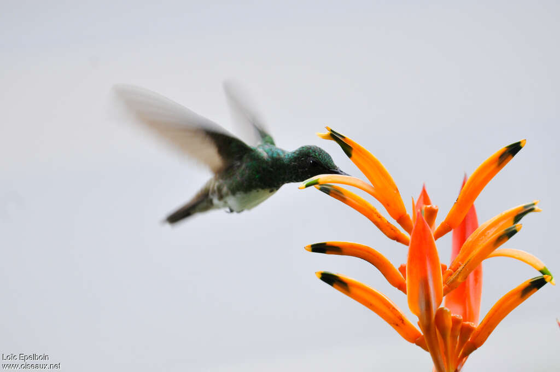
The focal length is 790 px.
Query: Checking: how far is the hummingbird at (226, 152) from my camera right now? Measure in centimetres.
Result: 36.1
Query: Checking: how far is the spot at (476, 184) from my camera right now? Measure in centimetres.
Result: 25.4
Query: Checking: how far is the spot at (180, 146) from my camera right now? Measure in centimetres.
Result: 34.2
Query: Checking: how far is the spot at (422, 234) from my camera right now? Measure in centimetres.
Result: 23.7
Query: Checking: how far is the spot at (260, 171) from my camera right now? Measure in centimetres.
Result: 35.1
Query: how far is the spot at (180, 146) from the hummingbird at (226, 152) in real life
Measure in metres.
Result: 0.027
